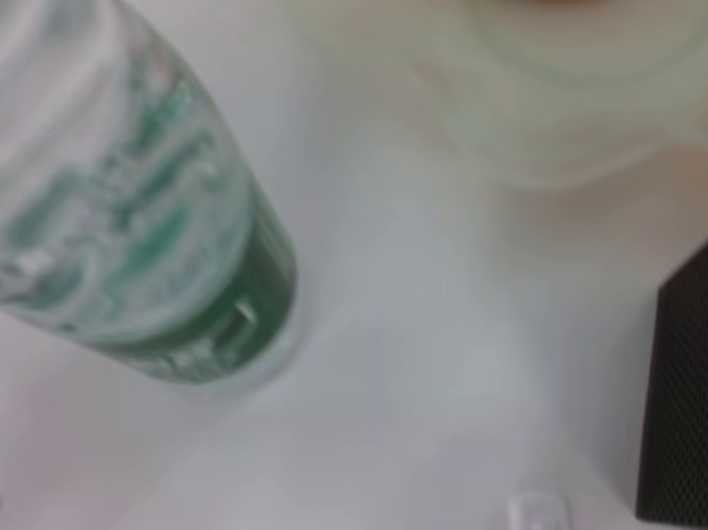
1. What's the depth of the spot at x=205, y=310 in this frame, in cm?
15.6 cm
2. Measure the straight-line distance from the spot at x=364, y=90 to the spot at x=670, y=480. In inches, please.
6.2 in
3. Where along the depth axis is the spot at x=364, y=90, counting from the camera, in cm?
25.6 cm
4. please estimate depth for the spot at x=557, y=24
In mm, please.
256 mm
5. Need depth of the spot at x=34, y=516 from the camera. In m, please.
0.223 m
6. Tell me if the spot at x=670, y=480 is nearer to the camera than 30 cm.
yes
